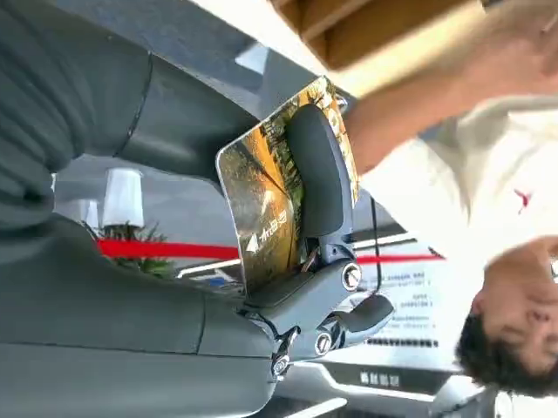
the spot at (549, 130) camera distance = 26.6 in
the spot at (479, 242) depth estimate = 28.4 in
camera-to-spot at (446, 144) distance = 28.3 in
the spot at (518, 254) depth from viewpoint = 28.1 in
